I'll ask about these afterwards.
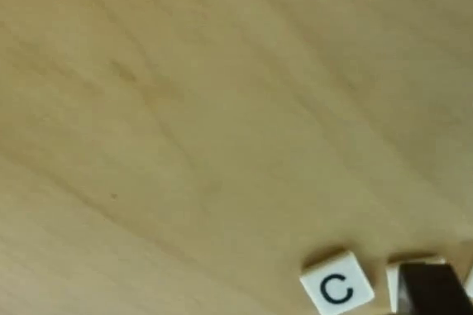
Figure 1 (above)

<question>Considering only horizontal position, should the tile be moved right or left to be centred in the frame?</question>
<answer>left</answer>
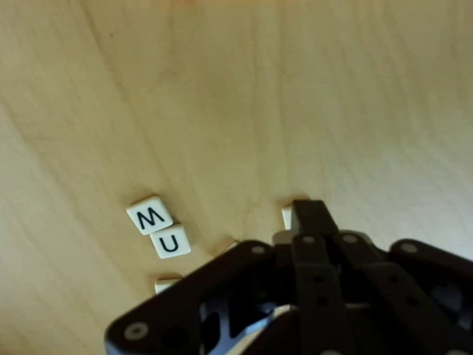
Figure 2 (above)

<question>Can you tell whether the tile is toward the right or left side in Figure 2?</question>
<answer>left</answer>
